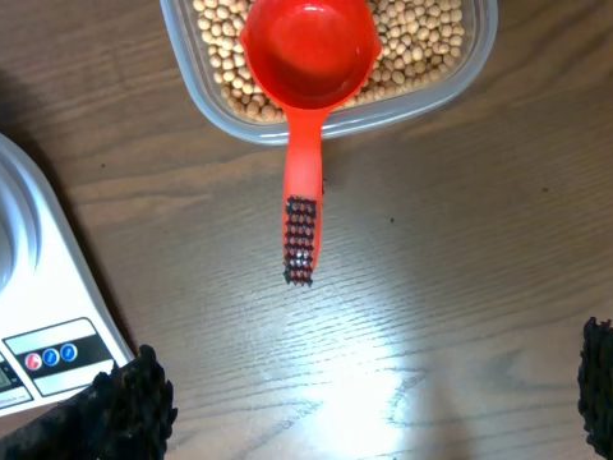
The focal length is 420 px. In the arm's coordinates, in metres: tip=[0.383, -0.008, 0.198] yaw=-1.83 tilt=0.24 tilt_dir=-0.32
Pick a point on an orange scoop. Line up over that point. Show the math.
Orange scoop: at (310, 45)
Where the gripper would land: (357, 223)
Error right in the image: about -0.025 m
Error up in the image: about 0.105 m
Image right, in the arm's axes = (cos(yaw), sin(yaw)) = (cos(-1.83), sin(-1.83)) = (-0.256, -0.967)
Image up, in the arm's axes = (-sin(yaw), cos(yaw)) = (0.967, -0.256)
Move = error right * image right + error up * image up = -0.025 * (-0.256, -0.967) + 0.105 * (0.967, -0.256) = (0.108, -0.003) m
New position = tip + move = (0.383, -0.008) + (0.108, -0.003) = (0.491, -0.011) m
Distance to move = sqrt(0.108^2 + (-0.003)^2) = 0.108 m
Lined up already (within 0.02 m)? 0.108 >= 0.02, so no
